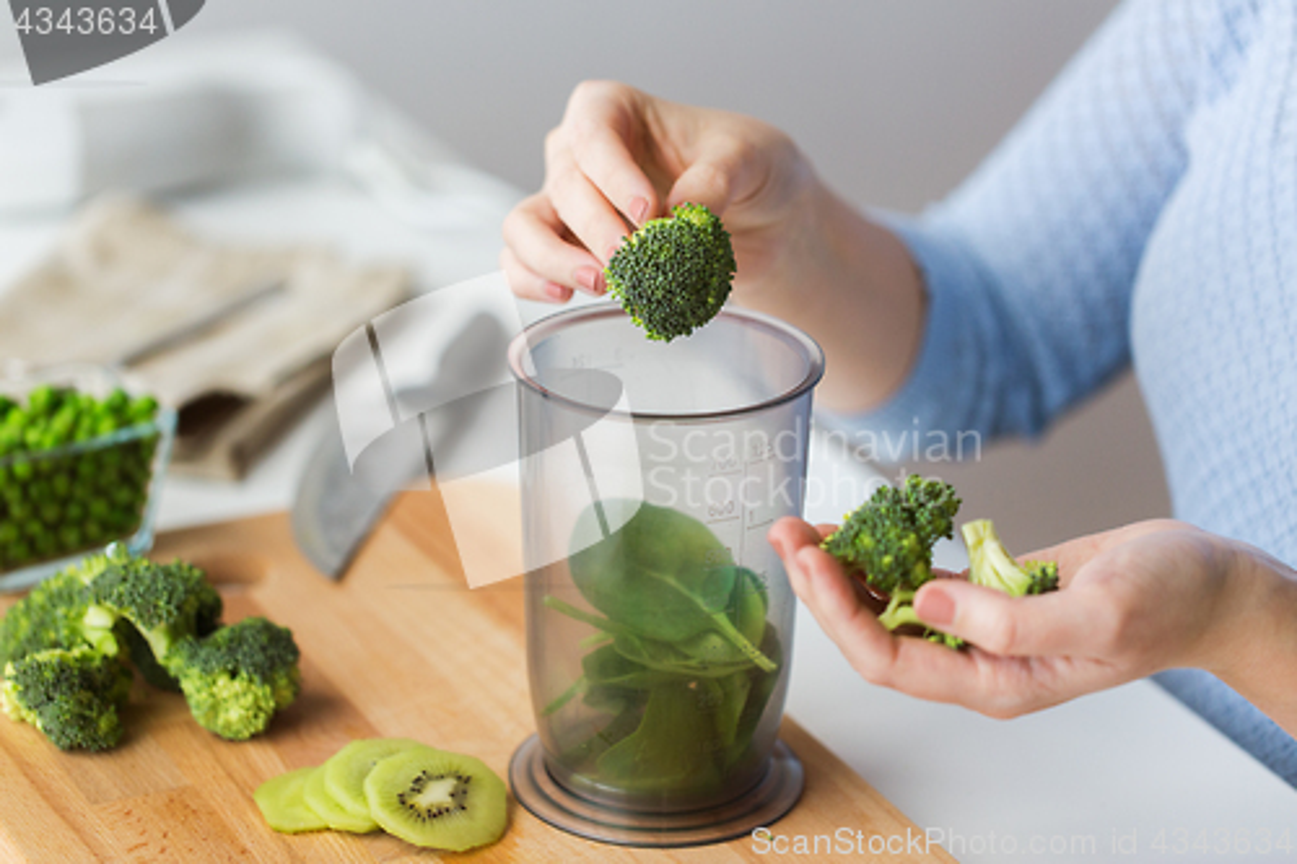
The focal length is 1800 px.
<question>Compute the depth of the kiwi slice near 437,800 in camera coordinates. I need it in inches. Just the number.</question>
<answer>21.4</answer>
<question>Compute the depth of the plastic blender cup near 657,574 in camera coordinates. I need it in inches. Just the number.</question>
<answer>20.5</answer>
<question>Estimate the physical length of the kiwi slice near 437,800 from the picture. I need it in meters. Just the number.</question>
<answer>0.043</answer>
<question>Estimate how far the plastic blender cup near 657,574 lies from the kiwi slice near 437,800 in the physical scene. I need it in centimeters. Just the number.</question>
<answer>9.9</answer>
